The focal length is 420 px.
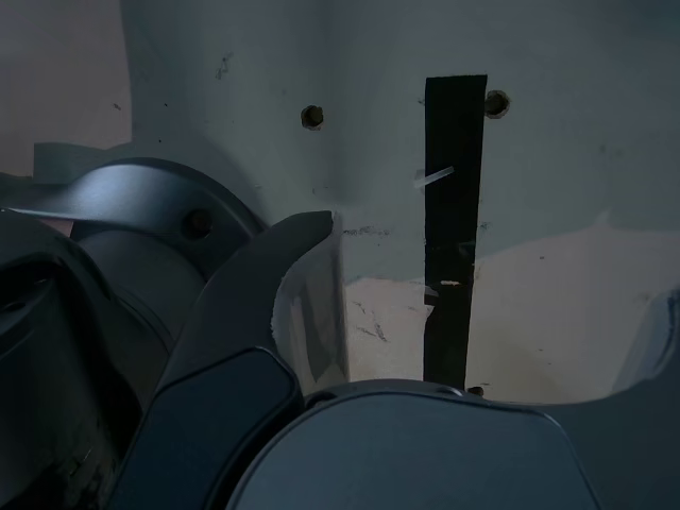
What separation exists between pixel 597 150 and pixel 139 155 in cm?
17.8

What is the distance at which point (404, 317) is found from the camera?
0.631 feet

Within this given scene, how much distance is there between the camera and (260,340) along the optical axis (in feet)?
0.25

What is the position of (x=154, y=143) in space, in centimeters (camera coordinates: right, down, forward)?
(-7.5, -4.6, 17.0)

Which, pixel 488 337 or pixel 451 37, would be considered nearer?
pixel 451 37

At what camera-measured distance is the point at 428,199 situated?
0.538 ft

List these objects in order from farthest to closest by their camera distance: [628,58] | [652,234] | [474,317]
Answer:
[474,317], [652,234], [628,58]

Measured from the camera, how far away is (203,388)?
2.71 inches

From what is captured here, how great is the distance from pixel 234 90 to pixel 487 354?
0.16 meters

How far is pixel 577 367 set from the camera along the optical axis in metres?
0.19

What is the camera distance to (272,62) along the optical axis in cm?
14.9

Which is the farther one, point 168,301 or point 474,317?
point 474,317

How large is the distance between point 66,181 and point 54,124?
25 mm

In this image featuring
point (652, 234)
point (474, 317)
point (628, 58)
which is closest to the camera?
point (628, 58)

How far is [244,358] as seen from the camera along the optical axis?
73 millimetres

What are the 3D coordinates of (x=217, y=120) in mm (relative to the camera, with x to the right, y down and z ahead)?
(-47, -53, 162)

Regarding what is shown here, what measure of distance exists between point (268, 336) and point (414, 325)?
0.13 m

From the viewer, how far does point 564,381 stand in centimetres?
19.7

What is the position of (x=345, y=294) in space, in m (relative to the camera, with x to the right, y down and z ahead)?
(0.004, 0.018, 0.191)

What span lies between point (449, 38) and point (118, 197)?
0.455 feet

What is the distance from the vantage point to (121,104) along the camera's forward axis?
6.48 inches

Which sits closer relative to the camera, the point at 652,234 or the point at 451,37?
the point at 451,37

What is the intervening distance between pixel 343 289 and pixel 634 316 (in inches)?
4.91
